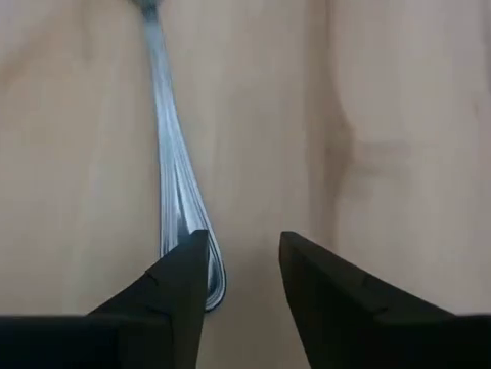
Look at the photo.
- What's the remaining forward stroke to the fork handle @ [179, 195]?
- 1.7 cm
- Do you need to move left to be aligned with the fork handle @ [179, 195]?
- Yes
